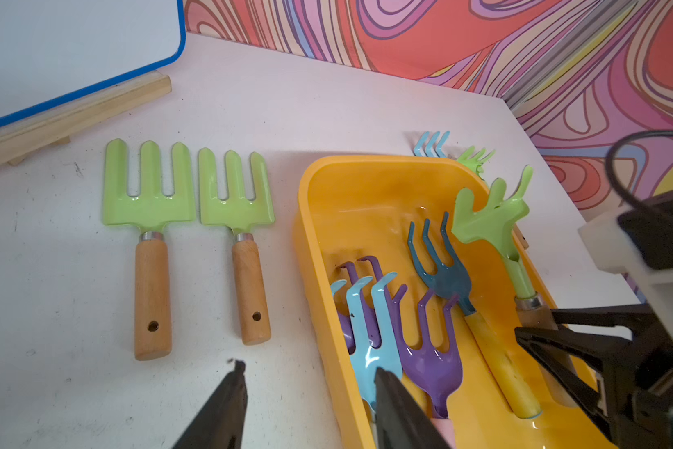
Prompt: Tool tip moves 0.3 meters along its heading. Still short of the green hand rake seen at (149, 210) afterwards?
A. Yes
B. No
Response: B

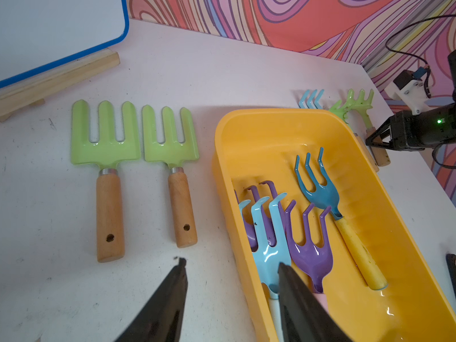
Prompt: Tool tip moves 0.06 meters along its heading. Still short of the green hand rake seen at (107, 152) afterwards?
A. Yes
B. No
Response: A

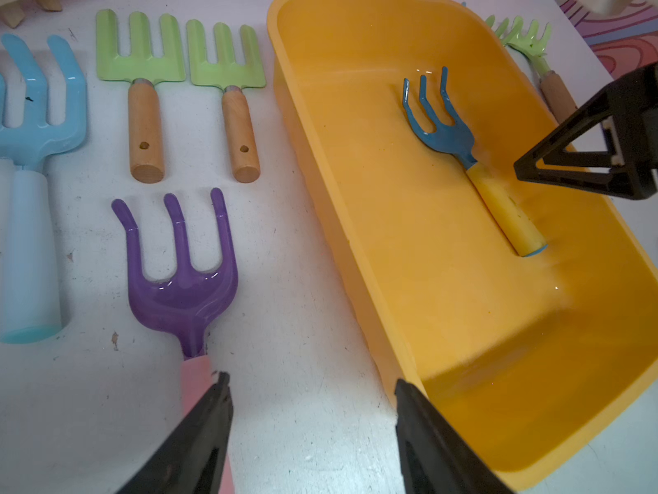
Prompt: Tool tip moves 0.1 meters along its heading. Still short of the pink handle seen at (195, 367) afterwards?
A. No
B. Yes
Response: A

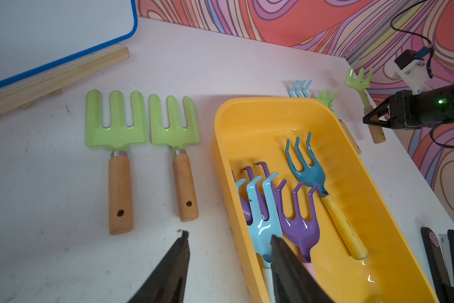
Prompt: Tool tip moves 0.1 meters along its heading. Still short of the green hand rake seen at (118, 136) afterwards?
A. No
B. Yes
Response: B

